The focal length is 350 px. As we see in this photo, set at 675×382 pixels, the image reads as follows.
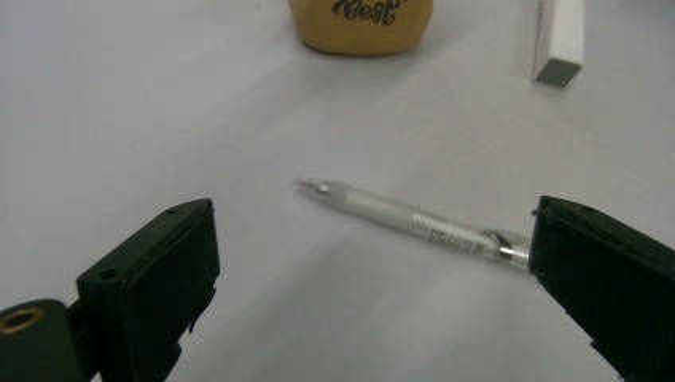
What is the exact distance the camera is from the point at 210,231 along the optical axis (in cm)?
8.6

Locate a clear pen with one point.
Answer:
(414,220)

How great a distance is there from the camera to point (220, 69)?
0.656ft

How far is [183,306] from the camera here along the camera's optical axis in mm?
74

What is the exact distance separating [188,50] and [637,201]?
25.6 cm

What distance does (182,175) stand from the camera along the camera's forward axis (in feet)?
0.54

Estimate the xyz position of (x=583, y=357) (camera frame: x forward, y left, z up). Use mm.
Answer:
(133, -96, -65)

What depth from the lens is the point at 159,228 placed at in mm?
74

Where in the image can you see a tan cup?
(362, 24)

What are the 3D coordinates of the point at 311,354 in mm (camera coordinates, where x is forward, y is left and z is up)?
(131, 10, -62)

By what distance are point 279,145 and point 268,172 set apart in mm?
17

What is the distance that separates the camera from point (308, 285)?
0.469 feet

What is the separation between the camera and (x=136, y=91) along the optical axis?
0.19m

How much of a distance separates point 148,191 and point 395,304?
12.3cm

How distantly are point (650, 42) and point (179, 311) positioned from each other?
310 mm

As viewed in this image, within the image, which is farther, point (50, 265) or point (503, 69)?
point (503, 69)

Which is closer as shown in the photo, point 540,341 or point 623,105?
point 540,341

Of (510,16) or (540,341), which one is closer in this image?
(540,341)

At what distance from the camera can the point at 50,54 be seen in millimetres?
200
